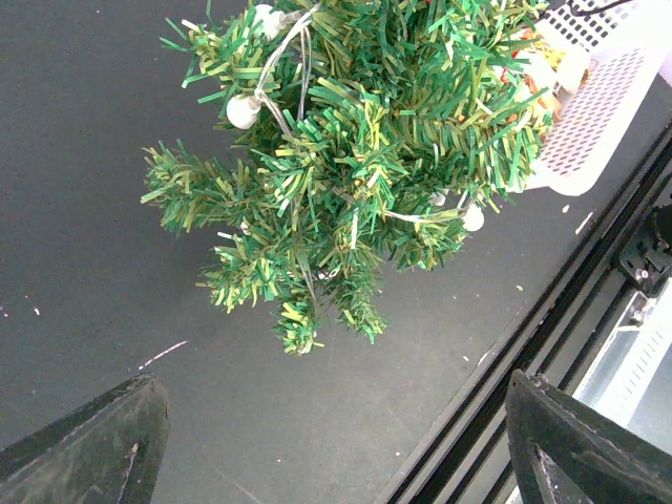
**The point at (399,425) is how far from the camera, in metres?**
approximately 0.380 m

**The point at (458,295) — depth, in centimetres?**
approximately 43.2 cm

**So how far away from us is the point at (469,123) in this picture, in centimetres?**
approximately 16.2 cm

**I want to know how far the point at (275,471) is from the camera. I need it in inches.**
approximately 13.4 in

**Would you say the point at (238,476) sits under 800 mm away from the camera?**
yes

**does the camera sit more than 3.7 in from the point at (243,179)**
yes

